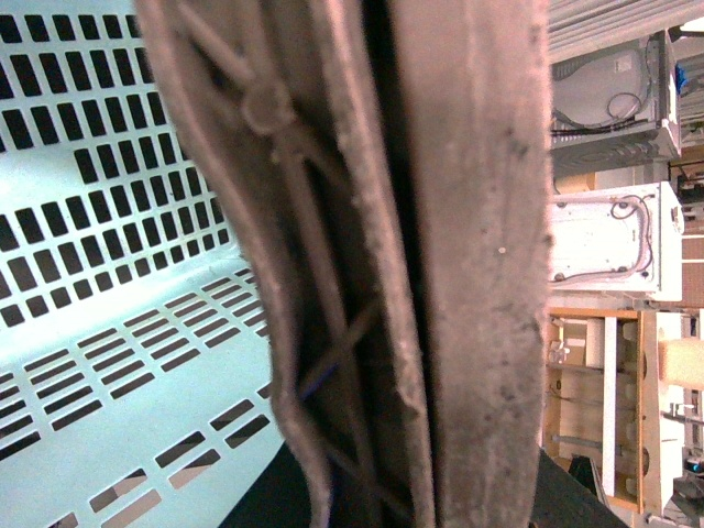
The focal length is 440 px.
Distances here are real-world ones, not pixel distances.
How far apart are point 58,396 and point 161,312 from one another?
0.078 metres

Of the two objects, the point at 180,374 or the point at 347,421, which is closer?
the point at 347,421

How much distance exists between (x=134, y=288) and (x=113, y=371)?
0.074m

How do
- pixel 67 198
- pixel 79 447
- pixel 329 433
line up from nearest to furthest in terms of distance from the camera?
pixel 329 433 < pixel 79 447 < pixel 67 198

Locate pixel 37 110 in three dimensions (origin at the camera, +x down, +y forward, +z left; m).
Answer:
(-0.089, 0.245, 0.176)

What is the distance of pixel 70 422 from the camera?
224 millimetres

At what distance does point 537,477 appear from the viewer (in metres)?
0.063

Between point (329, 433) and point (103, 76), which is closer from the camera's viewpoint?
point (329, 433)

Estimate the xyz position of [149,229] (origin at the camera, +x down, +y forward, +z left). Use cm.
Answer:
(-2.7, 30.4, 14.1)

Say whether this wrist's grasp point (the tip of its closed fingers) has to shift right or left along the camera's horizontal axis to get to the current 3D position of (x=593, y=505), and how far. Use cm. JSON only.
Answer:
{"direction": "right", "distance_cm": 2.3}

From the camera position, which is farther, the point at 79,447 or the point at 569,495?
the point at 79,447

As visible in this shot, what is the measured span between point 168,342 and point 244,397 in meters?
0.069

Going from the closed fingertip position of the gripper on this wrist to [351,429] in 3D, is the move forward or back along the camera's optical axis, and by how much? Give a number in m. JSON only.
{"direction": "back", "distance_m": 0.042}

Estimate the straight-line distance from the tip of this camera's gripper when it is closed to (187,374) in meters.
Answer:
0.183

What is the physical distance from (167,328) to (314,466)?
251mm

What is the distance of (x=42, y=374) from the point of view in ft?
0.862

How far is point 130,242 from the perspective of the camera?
0.982 feet

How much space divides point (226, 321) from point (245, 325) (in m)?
0.013

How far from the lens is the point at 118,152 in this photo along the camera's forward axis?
0.275 metres

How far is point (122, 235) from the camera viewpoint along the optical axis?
0.964 feet

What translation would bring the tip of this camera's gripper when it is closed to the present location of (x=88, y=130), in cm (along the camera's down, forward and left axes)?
(-10.4, 15.9, 16.6)

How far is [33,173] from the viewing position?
0.835ft

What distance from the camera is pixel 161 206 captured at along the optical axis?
1.003ft

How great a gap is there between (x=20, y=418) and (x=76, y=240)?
0.108 m

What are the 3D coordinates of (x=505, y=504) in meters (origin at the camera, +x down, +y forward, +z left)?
(0.032, 0.059, -0.021)

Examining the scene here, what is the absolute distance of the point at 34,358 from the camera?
278 millimetres

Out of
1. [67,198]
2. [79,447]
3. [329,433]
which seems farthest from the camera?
[67,198]
